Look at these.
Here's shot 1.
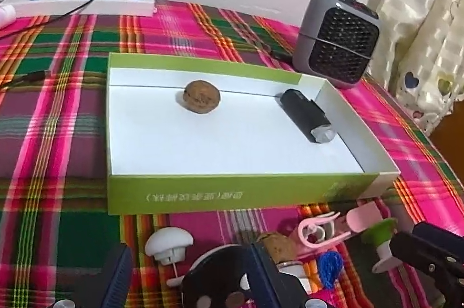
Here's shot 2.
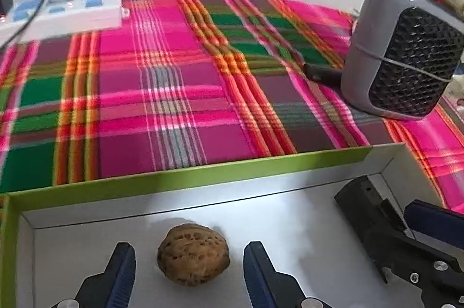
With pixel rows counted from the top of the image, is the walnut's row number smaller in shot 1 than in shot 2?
yes
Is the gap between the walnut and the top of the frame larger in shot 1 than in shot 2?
no
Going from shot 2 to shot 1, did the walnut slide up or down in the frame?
up
